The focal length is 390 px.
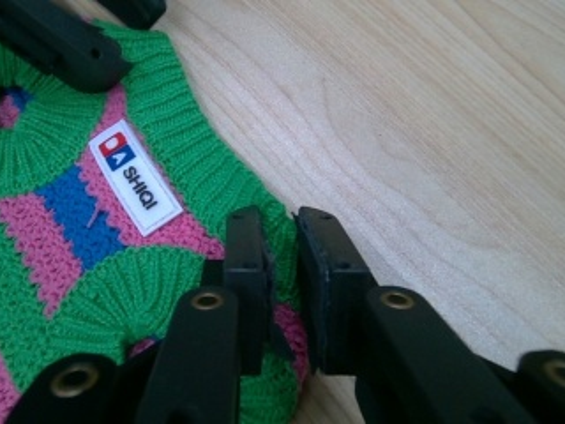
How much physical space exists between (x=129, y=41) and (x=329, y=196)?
0.08 m

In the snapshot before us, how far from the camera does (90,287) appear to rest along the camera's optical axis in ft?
0.29

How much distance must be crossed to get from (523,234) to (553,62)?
0.06 m

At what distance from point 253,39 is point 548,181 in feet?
0.35

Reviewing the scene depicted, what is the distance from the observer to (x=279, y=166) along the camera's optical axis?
12.6cm

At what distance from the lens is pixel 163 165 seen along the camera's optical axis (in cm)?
9.9

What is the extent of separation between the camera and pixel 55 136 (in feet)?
0.34

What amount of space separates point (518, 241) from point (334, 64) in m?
0.08

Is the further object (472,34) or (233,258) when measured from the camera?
(472,34)

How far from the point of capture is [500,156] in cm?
12.6

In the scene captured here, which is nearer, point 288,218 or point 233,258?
point 233,258

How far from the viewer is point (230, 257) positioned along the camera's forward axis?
7.5 centimetres

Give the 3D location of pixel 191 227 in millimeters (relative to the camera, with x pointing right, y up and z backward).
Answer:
(-23, -4, -93)

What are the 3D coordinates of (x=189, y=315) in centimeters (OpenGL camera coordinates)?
(-1.5, -1.7, -6.1)

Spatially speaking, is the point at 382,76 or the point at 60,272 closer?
the point at 60,272

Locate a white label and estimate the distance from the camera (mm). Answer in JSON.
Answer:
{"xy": [135, 179], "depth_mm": 96}

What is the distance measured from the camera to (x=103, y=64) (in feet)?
0.31

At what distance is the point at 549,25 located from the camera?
0.14 meters
